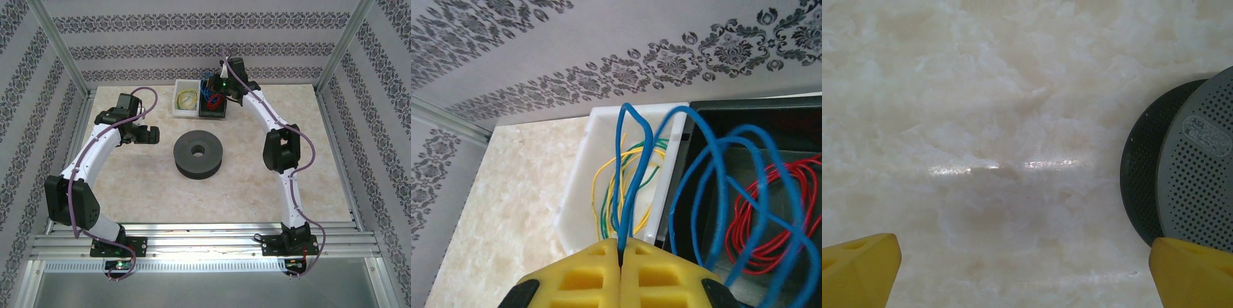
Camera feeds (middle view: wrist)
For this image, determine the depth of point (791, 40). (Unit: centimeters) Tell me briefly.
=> From the viewpoint of this photo, point (791, 40) is 20.0 cm away.
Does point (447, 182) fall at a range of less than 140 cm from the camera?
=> Yes
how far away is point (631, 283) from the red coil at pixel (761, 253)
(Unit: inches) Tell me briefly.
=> The distance of the red coil at pixel (761, 253) from point (631, 283) is about 7.3 in.
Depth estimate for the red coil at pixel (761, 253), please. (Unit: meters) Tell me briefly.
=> The estimated depth of the red coil at pixel (761, 253) from the camera is 0.202 m.
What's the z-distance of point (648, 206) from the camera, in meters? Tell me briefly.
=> In this image, the depth of point (648, 206) is roughly 0.288 m.
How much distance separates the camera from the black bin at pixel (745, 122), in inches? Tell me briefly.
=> The estimated depth of the black bin at pixel (745, 122) from the camera is 8.1 in.
